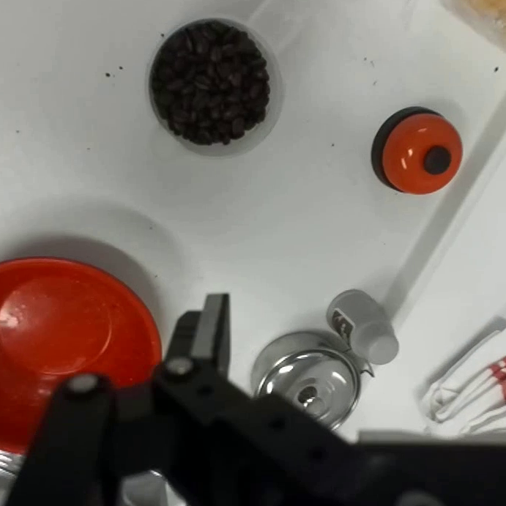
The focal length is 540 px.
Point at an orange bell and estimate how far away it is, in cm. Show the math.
Position in the image: (421, 152)
Opposite edges: (409, 193), (434, 113)
Size in pixels = √((434 - 409)² + (193 - 113)²) = 84 px
Real size ≈ 6.3 cm
Distance from the camera = focal length × real size / size in pixels = 540 × 6.3 / 84 = 40.5 cm
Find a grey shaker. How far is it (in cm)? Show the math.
Position in the image: (362, 325)
Opposite edges: (336, 295), (394, 358)
Size in pixels = √((394 - 336)² + (358 - 295)²) = 86 px
Real size ≈ 7.7 cm
Distance from the camera = focal length × real size / size in pixels = 540 × 7.7 / 86 = 48.3 cm
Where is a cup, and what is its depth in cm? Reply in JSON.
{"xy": [210, 83], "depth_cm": 36.1}
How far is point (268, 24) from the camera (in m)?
0.383
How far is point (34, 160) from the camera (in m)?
0.383
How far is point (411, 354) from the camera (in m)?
0.534
